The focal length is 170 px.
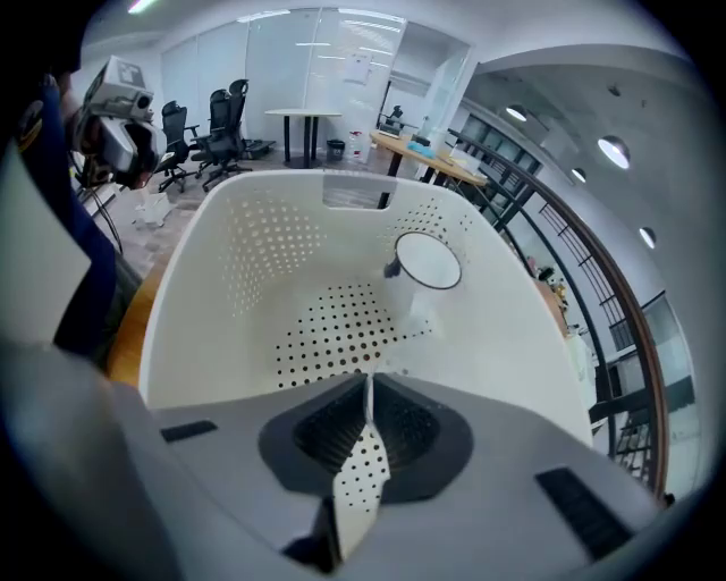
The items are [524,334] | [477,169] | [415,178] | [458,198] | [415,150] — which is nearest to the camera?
[524,334]

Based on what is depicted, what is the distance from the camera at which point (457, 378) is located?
18.5cm

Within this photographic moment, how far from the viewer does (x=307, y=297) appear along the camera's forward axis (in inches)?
8.39

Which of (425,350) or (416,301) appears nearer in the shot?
(416,301)

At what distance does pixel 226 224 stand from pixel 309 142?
2.635 m

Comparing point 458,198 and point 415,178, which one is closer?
point 458,198

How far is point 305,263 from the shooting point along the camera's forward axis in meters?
0.207

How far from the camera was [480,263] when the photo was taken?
0.164m

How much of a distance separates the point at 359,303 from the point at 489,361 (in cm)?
16.8

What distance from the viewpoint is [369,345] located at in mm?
200

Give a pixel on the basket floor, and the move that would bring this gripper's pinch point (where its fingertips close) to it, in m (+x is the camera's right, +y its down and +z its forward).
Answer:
[330, 322], offset (-0.042, -0.009, 0.098)

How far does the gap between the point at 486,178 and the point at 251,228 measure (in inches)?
61.42

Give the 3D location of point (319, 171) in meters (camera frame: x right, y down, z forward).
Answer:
(-0.047, -0.105, 0.135)

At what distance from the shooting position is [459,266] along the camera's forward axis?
0.595 ft

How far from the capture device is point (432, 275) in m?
0.165

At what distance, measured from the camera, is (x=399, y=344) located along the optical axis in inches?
8.20

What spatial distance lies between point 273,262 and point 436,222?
0.665 ft

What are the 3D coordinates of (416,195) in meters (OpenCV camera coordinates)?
(0.051, -0.102, 0.173)
